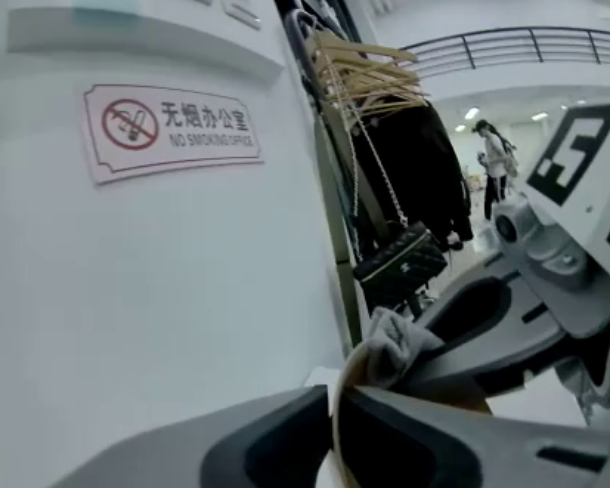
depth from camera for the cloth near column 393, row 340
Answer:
approximately 11 cm
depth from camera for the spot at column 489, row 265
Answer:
approximately 12 cm
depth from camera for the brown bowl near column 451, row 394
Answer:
approximately 9 cm
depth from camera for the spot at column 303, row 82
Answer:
approximately 41 cm
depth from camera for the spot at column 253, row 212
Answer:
approximately 34 cm
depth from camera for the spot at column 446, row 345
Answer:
approximately 10 cm
